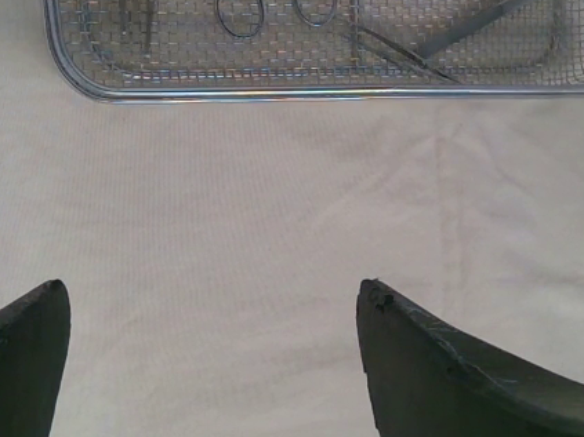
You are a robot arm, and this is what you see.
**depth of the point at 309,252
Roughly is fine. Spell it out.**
Thirty-five centimetres

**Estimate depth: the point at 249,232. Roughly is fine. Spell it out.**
Thirty-three centimetres

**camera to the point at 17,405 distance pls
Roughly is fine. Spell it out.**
Ten centimetres

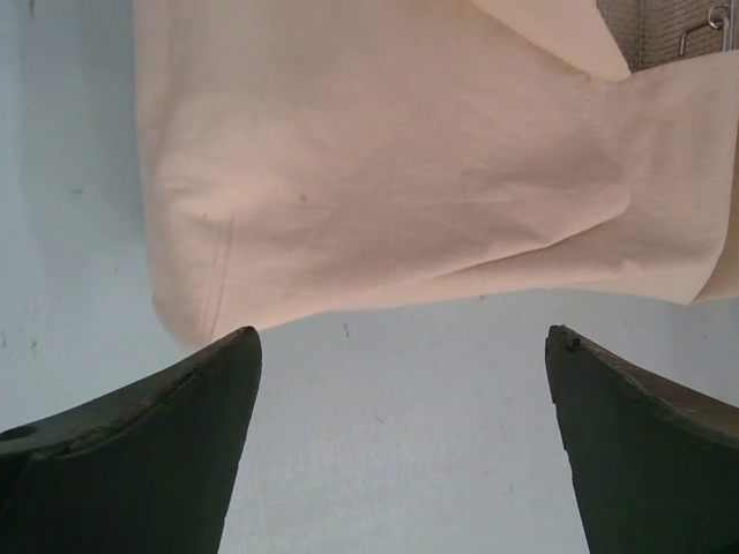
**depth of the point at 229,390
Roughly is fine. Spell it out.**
Thirteen centimetres

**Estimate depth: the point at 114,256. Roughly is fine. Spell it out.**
Twenty-nine centimetres

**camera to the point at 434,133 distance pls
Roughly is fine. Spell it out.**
Thirty-one centimetres

